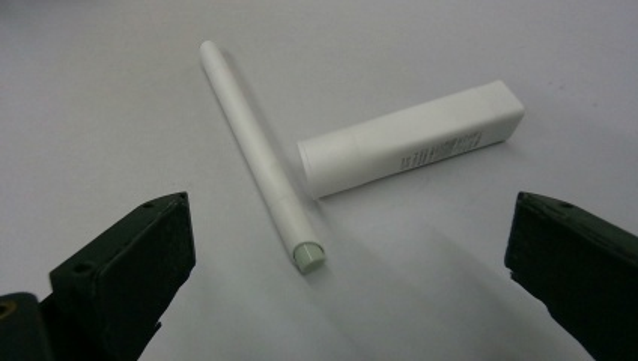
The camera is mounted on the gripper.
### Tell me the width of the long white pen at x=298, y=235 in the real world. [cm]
1.2 cm

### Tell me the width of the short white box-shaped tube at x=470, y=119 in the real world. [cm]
2.3 cm

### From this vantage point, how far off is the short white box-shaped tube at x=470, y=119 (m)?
0.125 m

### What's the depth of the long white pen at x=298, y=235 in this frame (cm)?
12.1 cm

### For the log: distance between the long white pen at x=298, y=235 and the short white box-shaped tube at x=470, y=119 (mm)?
79 mm

